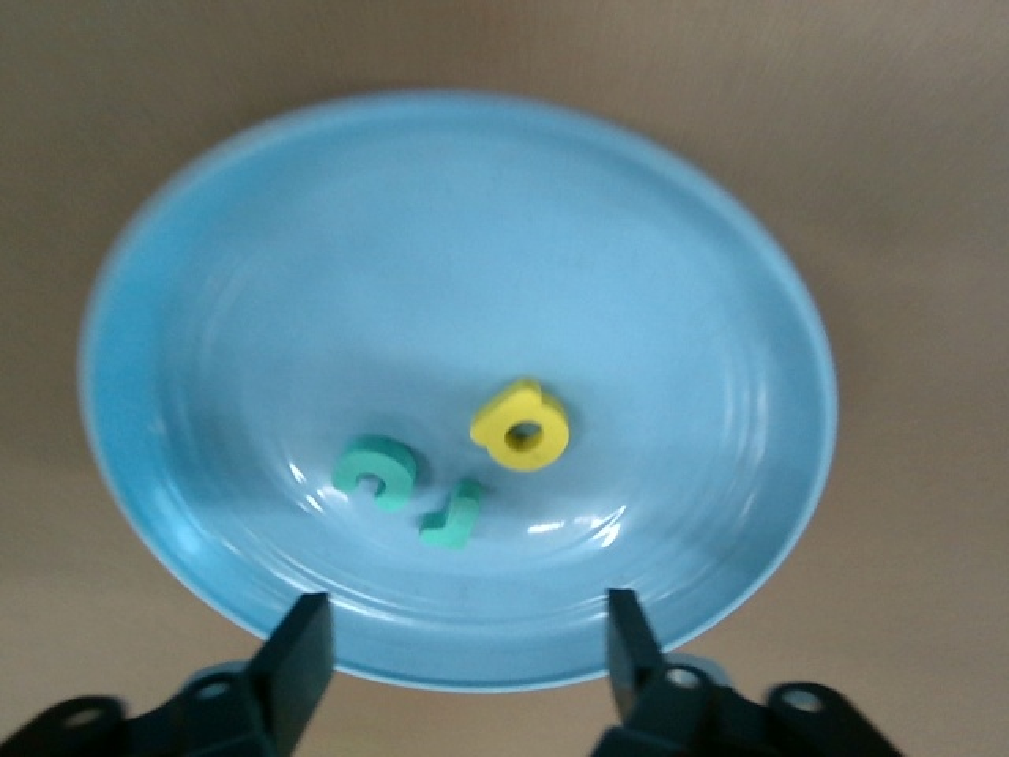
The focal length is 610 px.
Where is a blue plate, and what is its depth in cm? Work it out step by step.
Location: (286, 254)
Endpoints: (82, 392), (836, 392)
Apparent span = 836 - 82 = 754 px
Actual span ≈ 18.9 cm
Distance = focal length × actual span / apparent span = 610 × 18.9 / 754 = 15.3 cm
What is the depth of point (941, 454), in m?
0.194
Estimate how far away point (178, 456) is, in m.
0.181
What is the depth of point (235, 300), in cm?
16.2
